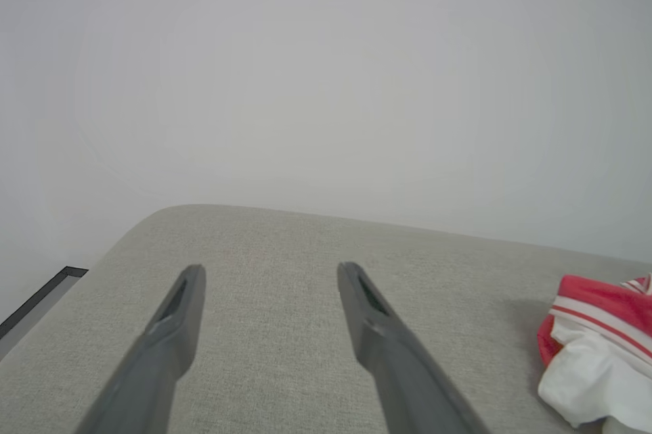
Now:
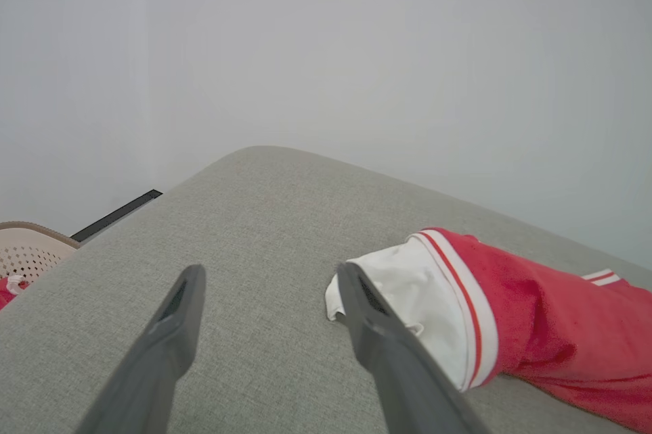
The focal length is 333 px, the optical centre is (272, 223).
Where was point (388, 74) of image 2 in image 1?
[280, 118]
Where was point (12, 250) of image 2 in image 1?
out of view
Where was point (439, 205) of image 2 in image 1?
[351, 236]
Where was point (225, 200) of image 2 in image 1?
[140, 285]
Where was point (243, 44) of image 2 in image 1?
[133, 108]
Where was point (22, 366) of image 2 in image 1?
out of view
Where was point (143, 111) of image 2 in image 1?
[38, 189]
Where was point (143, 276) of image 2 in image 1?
[58, 406]
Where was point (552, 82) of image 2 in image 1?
[419, 103]
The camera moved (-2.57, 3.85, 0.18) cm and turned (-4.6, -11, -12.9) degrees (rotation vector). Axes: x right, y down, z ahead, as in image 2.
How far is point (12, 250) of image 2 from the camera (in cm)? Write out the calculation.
Same point in image 1: out of view, so can't triangulate
Depth by eye ~ 62.6 cm
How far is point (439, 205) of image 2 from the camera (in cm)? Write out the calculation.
Same point in image 1: (351, 236)
Lens distortion: small
Corrected for the turn = (351, 236) rotated by (4.6, 11, 12.9) degrees = (420, 235)
Parallax in y = 235 - 205 = 30 px
Pixels from centre = 235 - 223 = 12 px
Depth = (focal length * move down - pixels from centre * move ahead) / parallax = (333 * 3.85 - 12 * 0.18) / 30 = (1282.05 - 2.16) / 30 = 1279.89 / 30 = 42.7 cm
